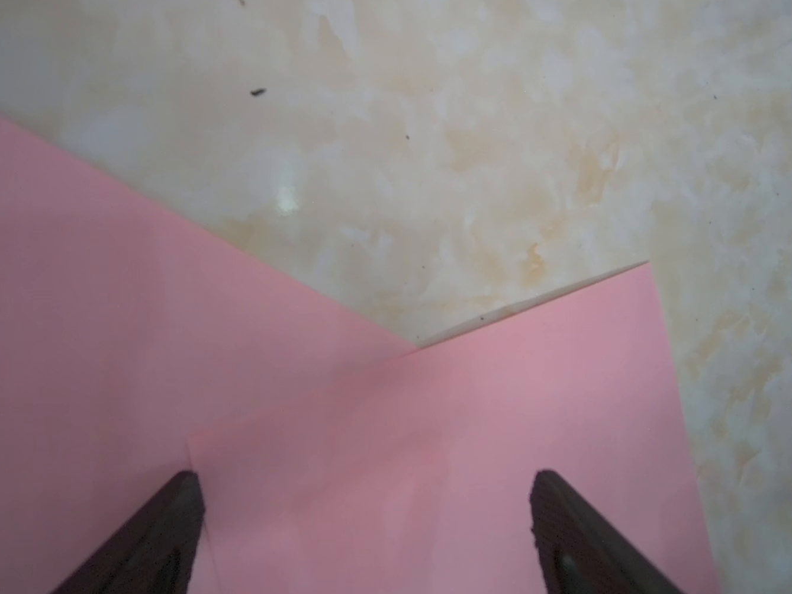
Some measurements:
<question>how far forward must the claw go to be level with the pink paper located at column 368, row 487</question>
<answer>0.5 in</answer>
